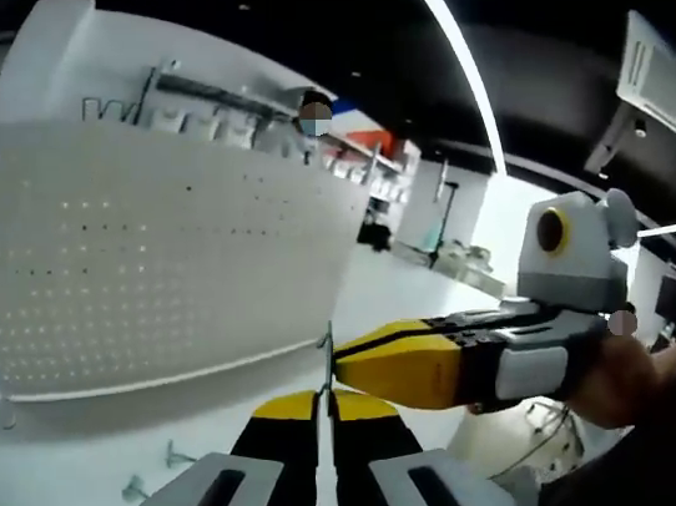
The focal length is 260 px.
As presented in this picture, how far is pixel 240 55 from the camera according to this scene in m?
2.183

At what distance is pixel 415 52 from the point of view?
7.163ft

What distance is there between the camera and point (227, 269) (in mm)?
362

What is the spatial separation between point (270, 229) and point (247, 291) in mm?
104

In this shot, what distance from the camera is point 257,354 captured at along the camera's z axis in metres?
0.472

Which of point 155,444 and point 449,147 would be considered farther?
point 449,147

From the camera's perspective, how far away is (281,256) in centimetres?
43.4

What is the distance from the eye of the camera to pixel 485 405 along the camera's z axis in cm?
8.5

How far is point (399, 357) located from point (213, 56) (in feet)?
10.242

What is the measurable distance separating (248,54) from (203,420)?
3.268 metres

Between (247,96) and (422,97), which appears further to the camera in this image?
(422,97)

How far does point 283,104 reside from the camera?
2765mm

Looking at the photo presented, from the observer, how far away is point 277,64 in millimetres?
2556

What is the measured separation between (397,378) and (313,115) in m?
1.689

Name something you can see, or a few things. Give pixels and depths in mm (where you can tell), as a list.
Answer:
- white perforated mounting plate (154, 261): 271 mm
- thin metal hook (328, 349)
- white table (66, 460)

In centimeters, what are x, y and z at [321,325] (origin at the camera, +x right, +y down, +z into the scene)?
(-3.8, 16.9, 59.9)

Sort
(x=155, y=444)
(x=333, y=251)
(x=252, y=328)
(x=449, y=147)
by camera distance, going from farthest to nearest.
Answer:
(x=449, y=147), (x=333, y=251), (x=252, y=328), (x=155, y=444)

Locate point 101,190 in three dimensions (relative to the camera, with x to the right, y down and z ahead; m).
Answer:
(-0.251, -0.073, 0.194)
